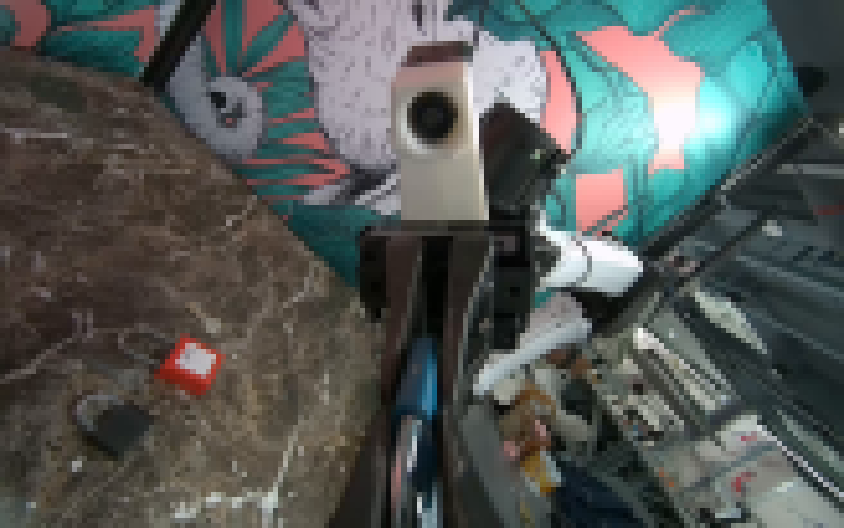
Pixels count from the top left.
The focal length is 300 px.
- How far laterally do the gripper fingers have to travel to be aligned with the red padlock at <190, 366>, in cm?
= 21.8 to the left
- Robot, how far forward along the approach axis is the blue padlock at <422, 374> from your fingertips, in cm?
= 0.7
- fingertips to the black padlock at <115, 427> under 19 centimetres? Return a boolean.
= false
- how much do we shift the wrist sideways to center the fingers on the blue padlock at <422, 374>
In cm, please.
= 0.4 to the right
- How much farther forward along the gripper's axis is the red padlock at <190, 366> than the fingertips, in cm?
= 15.7
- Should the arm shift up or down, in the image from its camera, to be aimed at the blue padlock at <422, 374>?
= up
